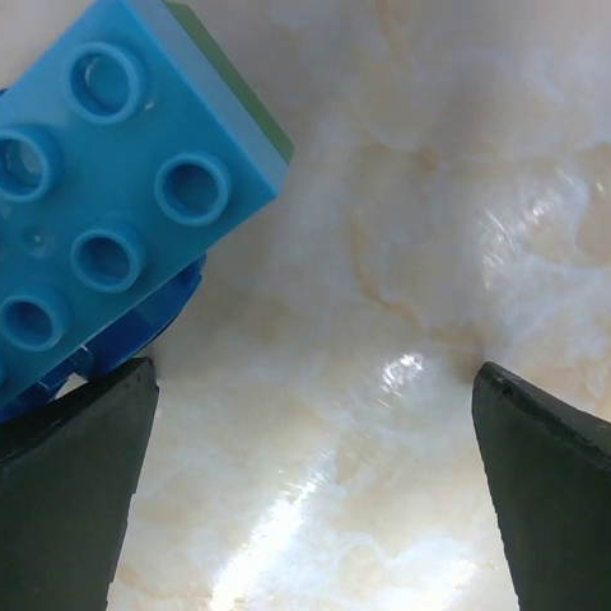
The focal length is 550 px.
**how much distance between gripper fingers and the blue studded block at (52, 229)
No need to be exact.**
Close to 8 cm.

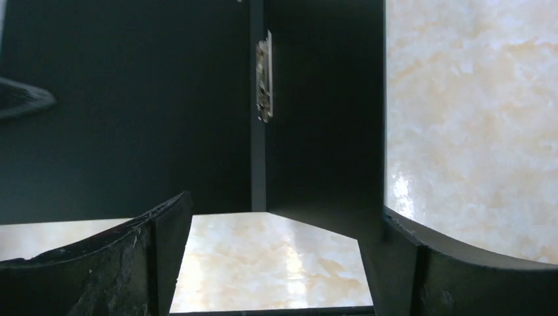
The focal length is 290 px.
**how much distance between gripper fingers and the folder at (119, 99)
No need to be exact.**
Close to 22 cm.

